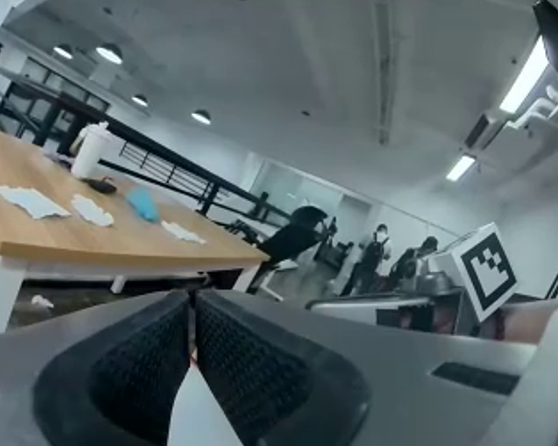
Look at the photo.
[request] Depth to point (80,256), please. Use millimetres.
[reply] It's about 372 millimetres away.
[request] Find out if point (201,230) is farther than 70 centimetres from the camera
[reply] yes
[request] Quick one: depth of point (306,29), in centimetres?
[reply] About 301.2 centimetres.
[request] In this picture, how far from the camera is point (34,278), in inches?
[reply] Looks like 40.8 inches.
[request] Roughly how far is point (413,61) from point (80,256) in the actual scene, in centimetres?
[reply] roughly 388.4 centimetres
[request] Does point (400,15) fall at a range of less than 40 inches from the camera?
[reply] no
